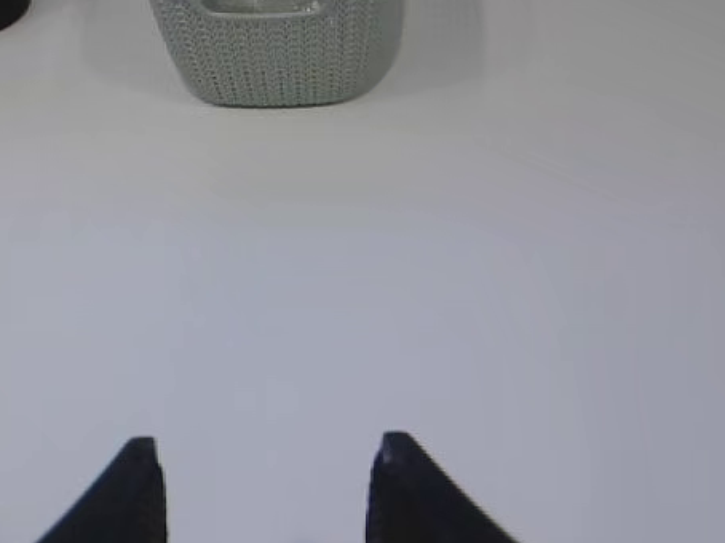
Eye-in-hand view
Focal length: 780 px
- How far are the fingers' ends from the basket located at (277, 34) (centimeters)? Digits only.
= 37
